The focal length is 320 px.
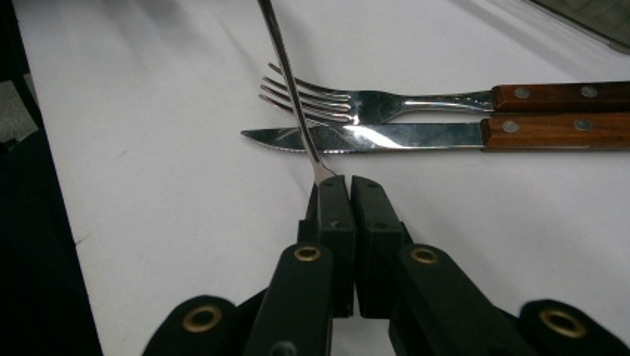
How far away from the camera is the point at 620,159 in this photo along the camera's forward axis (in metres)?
0.129

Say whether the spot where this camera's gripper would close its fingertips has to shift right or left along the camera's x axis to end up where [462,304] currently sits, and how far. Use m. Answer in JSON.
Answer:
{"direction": "right", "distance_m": 0.017}

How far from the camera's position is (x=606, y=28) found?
0.157 meters

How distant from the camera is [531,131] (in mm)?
129

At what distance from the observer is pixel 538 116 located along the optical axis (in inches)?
5.19

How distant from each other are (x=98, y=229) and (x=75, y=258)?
1.8 centimetres

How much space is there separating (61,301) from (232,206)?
0.080m

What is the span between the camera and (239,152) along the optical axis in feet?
0.497

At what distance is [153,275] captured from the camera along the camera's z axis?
0.415ft

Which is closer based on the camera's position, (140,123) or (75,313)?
(75,313)

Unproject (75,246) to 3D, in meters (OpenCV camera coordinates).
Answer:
(-0.107, 0.030, 0.144)

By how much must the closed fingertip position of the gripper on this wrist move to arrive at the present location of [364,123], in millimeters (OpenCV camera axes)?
(14, -34, 36)

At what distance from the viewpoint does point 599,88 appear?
13.5cm

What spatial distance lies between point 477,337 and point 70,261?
162 mm

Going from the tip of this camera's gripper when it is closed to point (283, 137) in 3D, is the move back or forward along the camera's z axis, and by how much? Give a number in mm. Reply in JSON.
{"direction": "forward", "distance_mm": 38}

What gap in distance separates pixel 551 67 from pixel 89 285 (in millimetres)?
229

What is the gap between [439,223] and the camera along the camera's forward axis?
0.124 meters

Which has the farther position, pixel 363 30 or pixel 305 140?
pixel 363 30

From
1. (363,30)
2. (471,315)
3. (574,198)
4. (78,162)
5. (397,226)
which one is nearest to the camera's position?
(471,315)

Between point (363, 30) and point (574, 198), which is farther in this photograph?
point (363, 30)

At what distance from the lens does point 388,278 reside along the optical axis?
7.7 centimetres

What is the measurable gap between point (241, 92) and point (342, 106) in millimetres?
55

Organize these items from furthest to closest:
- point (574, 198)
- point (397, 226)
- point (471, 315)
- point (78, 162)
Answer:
point (78, 162) > point (574, 198) > point (397, 226) > point (471, 315)

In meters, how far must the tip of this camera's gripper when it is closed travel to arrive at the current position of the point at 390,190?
0.031

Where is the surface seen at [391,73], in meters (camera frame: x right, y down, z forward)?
(0.040, -0.055, 0.166)

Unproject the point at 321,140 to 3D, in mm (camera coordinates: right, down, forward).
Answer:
(3, -18, 145)
